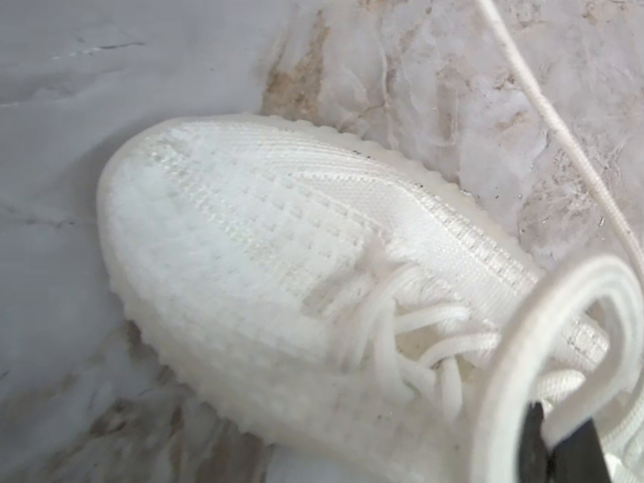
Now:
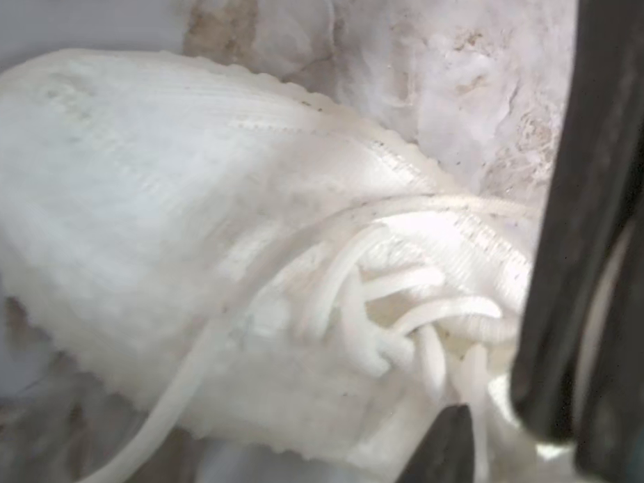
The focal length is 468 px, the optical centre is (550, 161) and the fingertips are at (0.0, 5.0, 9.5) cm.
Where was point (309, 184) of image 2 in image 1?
[356, 225]
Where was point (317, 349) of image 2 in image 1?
[355, 375]
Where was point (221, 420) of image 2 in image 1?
[282, 431]
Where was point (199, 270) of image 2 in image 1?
[267, 302]
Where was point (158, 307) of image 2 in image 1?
[231, 335]
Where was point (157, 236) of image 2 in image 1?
[235, 273]
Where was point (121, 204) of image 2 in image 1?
[208, 247]
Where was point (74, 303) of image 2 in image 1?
[172, 329]
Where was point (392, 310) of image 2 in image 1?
[424, 341]
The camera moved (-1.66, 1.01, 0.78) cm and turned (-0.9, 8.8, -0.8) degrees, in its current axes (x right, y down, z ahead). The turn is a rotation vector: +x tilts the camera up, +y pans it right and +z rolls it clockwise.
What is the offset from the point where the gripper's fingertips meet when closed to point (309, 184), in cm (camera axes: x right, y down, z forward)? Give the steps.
Match in image 1: (356, 225)
Lens distortion: small
Corrected for the turn = (356, 225) rotated by (0.9, -8.8, 0.8) degrees = (265, 219)
Parallax in x = 265 - 309 = -44 px
Pixels from centre = 265 - 550 = -285 px
Depth = (focal length × move right - pixels from centre × move ahead) / parallax = (468 × (-1.66) - (-285) × 0.78) / (-44) = (-776.88 - (-222.3)) / (-44) = -554.58 / (-44) = 12.6 cm
Right of the camera = (x - centre x) × depth / focal length = (309 - 550) × 12.6 / 468 = -6.5 cm
Down from the camera = (y - centre y) × depth / focal length = (184 - 161) × 12.6 / 468 = 0.6 cm
From the fingertips = (right, down, depth) - fingertips = (-6.5, 0.6, 12.6) - (0.0, 5.0, 9.5) = (-6.5, -4.4, 3.1) cm
Would closing now pinch that exact spot? no
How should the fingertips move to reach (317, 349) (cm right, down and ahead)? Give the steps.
Match in image 1: (355, 375)
Lens distortion: small
Corrected for the turn = (355, 375) rotated by (0.9, -8.8, 0.8) degrees = (263, 380)
Parallax in x = 263 - 317 = -54 px
Pixels from centre = 263 - 550 = -287 px
Depth = (focal length × move right - pixels from centre × move ahead) / parallax = (468 × (-1.66) - (-287) × 0.78) / (-54) = (-776.88 - (-223.86)) / (-54) = -553.02 / (-54) = 10.2 cm
Right of the camera ≈ -5.1 cm
Down from the camera ≈ 3.8 cm
From the fingertips = (right, down, depth) - fingertips = (-5.1, 3.8, 10.2) - (0.0, 5.0, 9.5) = (-5.1, -1.2, 0.7) cm
Would closing now pinch that exact spot? no
